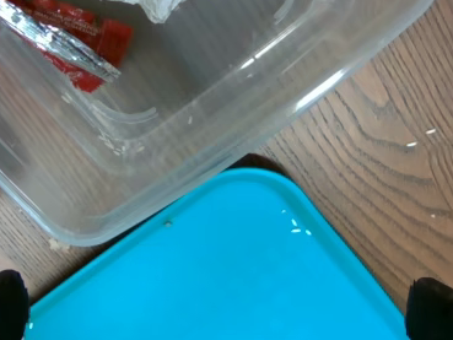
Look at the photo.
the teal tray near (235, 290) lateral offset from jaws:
1.2 cm to the right
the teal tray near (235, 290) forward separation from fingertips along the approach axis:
15.2 cm
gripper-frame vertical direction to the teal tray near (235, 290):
down
